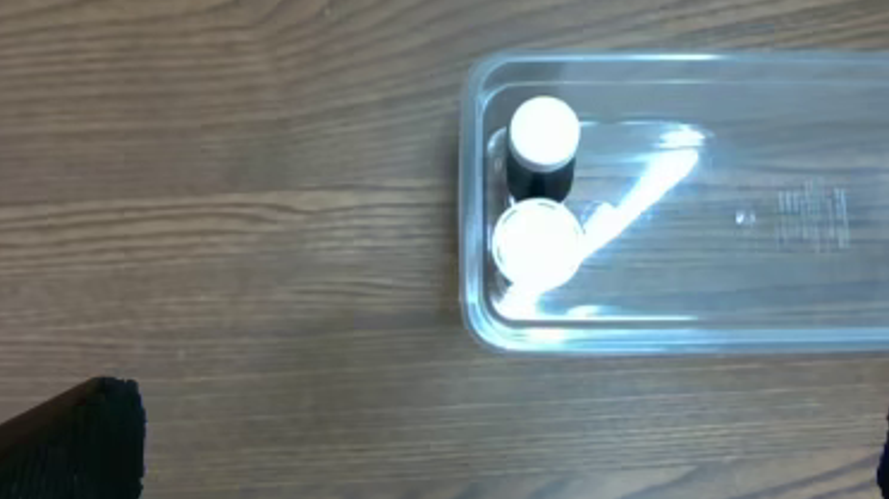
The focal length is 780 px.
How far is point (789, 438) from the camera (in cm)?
41.7
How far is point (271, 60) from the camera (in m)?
0.445
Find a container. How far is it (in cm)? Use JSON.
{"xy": [832, 199], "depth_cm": 44.5}
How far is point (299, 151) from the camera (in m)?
0.434
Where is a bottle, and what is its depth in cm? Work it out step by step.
Position in the image: (546, 125)
Endpoints: (509, 146), (575, 151)
Span in the image = sqrt((575 - 509)^2 + (151 - 146)^2) = 66 px
Physical span: about 2.8 cm
Distance from the camera = focal length * physical span / span in the image = 780 * 2.8 / 66 = 33.1 cm
